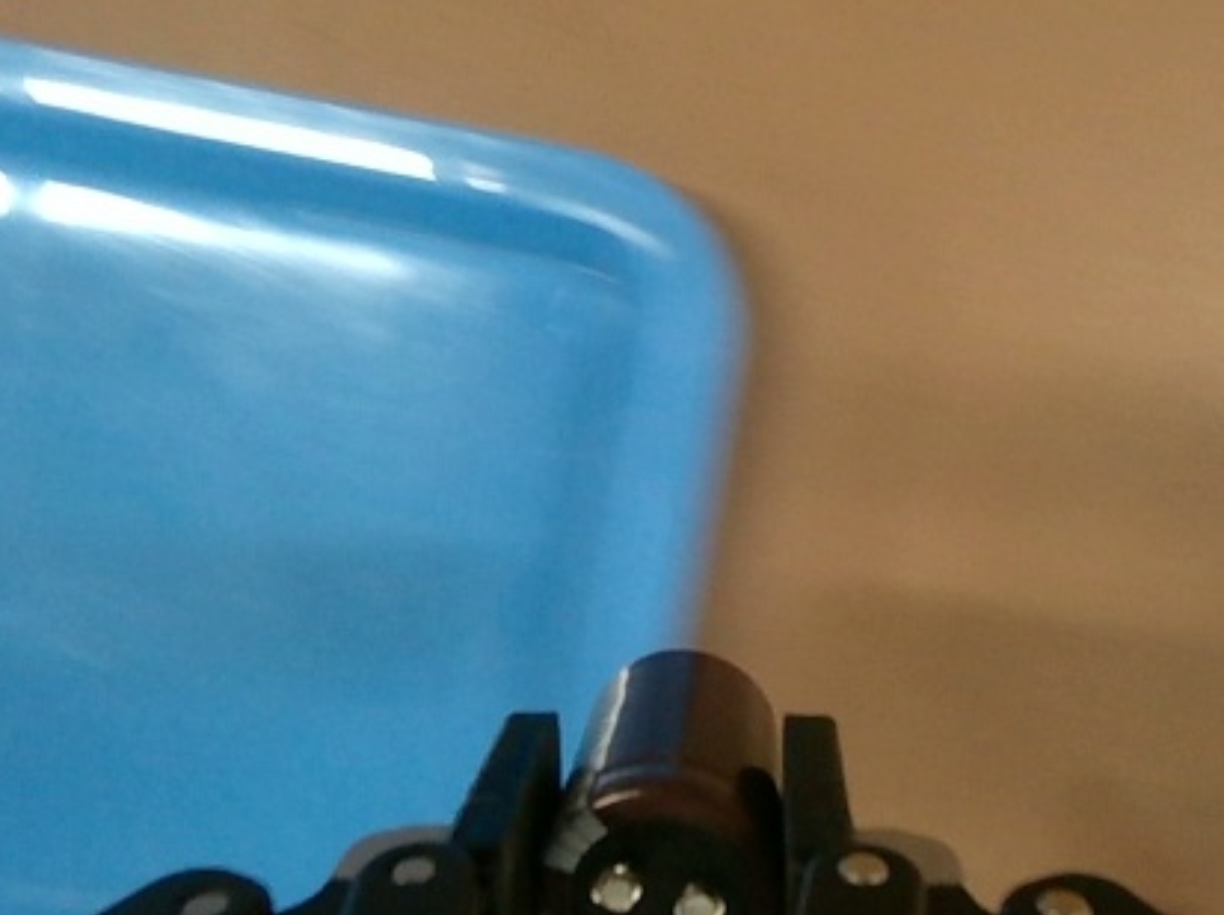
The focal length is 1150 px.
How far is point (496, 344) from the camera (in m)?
0.272
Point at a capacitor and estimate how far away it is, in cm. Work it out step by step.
Pixel: (659, 886)
Edge pixels: (553, 836), (781, 827)
Size in pixels = √((781 − 553)² + (836 − 827)²) = 228 px
Real size ≈ 2.6 cm
Distance from the camera = focal length × real size ÷ size in pixels = 1150 × 2.6 ÷ 228 = 13.1 cm
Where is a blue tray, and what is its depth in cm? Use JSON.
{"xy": [250, 442], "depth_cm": 27.3}
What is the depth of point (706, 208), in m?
0.272
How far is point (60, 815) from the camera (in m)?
0.278
